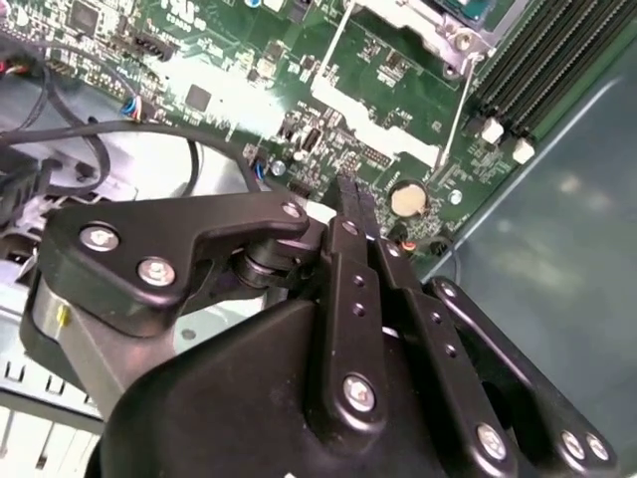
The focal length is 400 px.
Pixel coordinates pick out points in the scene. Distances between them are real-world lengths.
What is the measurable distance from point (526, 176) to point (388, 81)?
0.289 feet

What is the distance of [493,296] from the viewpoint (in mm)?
213

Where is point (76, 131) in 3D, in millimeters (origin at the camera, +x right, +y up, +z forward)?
(-115, 50, 187)

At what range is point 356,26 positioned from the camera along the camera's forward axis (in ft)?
0.583

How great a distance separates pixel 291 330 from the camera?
3.11 inches

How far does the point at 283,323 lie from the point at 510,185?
0.588 feet

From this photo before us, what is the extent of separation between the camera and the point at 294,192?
0.731 ft

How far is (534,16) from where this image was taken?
17.3 cm

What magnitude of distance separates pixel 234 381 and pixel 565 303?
0.220 meters

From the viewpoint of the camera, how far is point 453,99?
195 millimetres

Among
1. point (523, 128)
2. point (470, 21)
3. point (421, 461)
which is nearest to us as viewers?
point (421, 461)

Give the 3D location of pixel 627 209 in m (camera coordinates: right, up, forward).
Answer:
(0.140, 0.012, 0.175)

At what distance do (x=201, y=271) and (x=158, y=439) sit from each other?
5.0 cm

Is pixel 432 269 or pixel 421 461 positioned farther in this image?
pixel 432 269

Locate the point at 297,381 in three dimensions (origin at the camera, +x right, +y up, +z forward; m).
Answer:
(-0.003, -0.025, 0.069)

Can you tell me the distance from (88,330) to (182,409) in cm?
2.5

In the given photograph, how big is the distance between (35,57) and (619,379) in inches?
15.26

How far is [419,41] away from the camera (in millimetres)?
181

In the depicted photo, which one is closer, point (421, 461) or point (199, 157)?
point (421, 461)

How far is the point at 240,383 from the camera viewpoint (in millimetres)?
63

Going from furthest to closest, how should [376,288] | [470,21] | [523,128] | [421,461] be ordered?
[523,128]
[470,21]
[376,288]
[421,461]

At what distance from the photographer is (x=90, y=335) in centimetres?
6.6

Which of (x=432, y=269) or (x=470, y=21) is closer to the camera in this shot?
(x=470, y=21)
